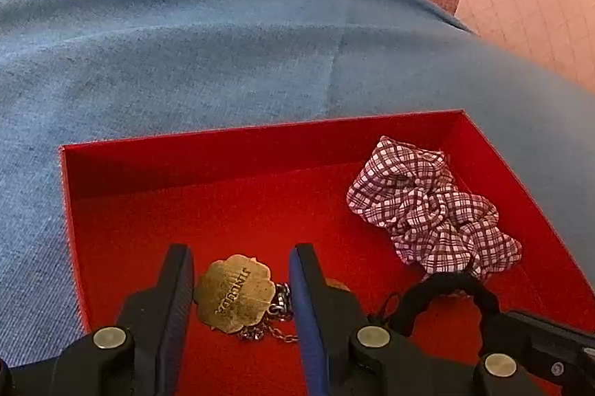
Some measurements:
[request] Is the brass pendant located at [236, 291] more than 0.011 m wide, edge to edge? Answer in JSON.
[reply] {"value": true}
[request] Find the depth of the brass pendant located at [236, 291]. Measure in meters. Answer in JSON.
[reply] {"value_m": 0.116}
